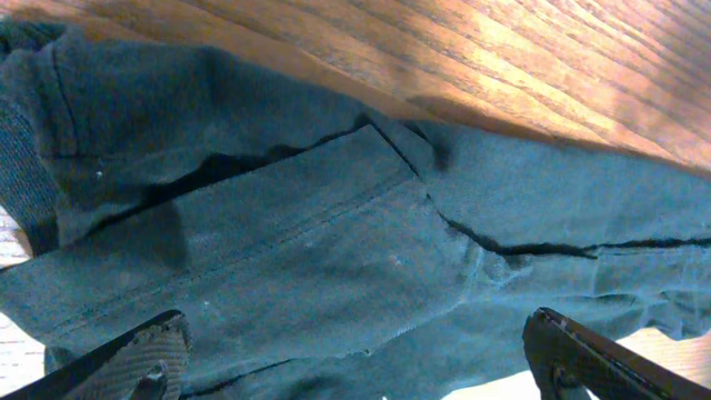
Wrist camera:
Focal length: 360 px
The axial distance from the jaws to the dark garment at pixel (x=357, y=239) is 45 mm.
